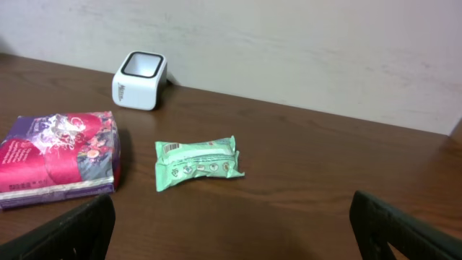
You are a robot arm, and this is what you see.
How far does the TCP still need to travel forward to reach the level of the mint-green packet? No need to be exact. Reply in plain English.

Looking down the gripper's axis, the fingertips are behind the mint-green packet by 20 cm.

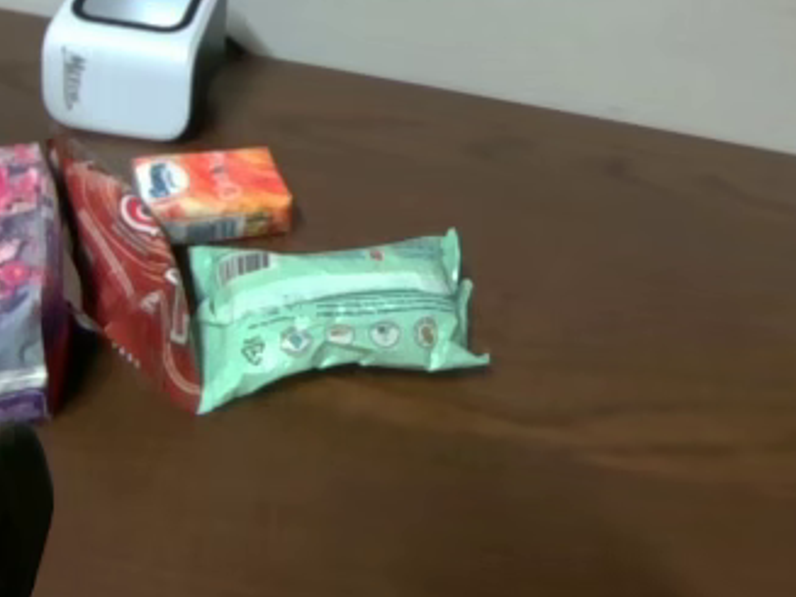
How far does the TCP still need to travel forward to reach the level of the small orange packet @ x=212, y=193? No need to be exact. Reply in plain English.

Looking down the gripper's axis, the fingertips are behind the small orange packet @ x=212, y=193 by 29 cm.

